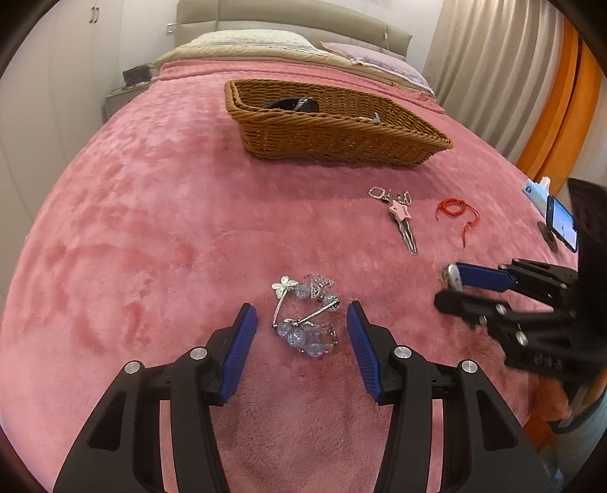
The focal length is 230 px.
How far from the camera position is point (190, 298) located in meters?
0.120

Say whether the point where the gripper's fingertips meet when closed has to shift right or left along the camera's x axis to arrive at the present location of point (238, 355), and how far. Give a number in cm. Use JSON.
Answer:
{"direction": "left", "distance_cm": 2.6}

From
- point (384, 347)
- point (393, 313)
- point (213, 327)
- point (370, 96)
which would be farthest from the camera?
point (370, 96)

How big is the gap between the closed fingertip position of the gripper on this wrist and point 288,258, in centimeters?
3.8

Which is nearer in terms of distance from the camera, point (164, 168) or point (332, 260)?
point (332, 260)

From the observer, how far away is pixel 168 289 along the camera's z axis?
0.120 metres

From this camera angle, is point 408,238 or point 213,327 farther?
point 408,238

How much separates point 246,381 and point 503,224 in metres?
0.398

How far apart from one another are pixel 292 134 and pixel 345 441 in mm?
232

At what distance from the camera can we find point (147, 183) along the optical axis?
0.176 m

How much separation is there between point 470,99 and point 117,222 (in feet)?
7.909

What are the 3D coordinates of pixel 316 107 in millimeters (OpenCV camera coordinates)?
(16, -172, 241)

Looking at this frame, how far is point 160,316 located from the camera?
0.108 m

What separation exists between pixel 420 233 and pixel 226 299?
0.175m

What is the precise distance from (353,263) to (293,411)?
0.103 metres

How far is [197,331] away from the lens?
0.109 m

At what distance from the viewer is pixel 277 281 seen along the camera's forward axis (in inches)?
5.46

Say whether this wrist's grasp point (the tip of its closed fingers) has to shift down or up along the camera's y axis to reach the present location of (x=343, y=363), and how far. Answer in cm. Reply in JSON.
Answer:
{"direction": "down", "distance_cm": 2.5}

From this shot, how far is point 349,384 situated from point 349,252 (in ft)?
0.298

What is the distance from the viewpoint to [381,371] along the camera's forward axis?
70 millimetres

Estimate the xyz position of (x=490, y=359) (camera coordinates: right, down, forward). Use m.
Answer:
(0.143, 0.083, 0.121)

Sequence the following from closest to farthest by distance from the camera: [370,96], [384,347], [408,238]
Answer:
[384,347] → [408,238] → [370,96]

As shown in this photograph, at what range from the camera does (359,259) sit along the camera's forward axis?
0.531ft

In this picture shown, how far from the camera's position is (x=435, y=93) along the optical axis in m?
1.701

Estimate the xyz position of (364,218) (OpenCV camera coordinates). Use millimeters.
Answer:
(51, -28, 193)

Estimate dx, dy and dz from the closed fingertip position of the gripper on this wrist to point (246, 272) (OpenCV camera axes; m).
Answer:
(-0.035, -0.022, 0.008)

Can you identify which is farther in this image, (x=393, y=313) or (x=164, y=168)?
(x=164, y=168)
